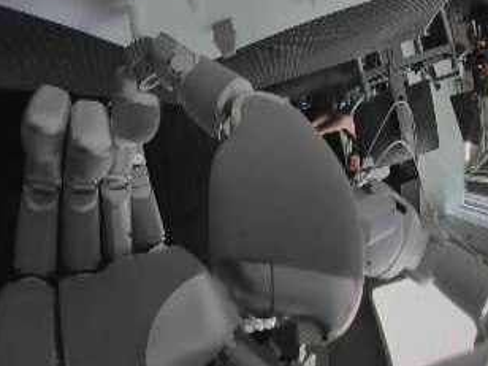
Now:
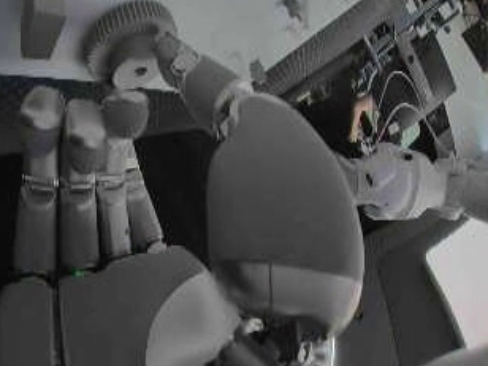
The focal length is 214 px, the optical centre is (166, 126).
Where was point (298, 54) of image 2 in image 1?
[289, 42]
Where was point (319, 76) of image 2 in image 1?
[302, 85]
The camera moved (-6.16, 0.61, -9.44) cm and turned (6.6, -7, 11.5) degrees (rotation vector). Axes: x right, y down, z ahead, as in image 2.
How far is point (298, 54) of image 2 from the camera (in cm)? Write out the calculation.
Same point in image 1: (289, 42)
Lens distortion: too large to triangulate
Depth ≈ 35.3 cm
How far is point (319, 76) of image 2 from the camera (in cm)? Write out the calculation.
Same point in image 1: (302, 85)
Lens distortion: too large to triangulate
Depth ≈ 112.3 cm
